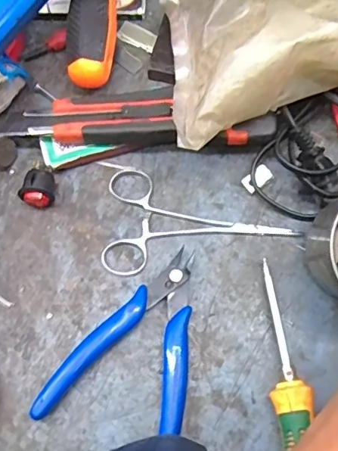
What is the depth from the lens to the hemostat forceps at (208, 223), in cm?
31.8
